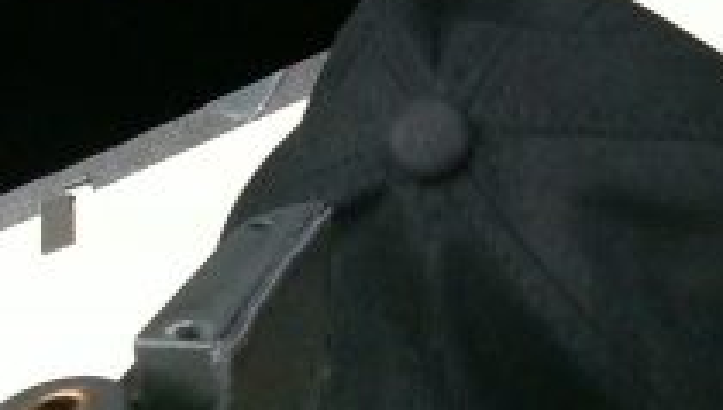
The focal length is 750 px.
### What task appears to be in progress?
A gripper appears to be handling or approaching a dark cap.

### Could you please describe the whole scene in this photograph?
A dark fabric cap with stitched seams and a round button on top fills much of the view. A dark, angular part with holes in it is in front of the cap at the lower left. Behind them are a bright white surface with a grey edge and a black area.

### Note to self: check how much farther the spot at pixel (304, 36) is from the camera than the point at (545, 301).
118.6 cm

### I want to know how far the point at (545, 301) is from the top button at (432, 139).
3.7 cm

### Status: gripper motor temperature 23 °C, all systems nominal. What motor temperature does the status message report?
23 °C

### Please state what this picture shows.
The picture shows a close view of a dark cap with a dark, angular part in front of it, against a white and black background.

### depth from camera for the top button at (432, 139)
14.2 cm

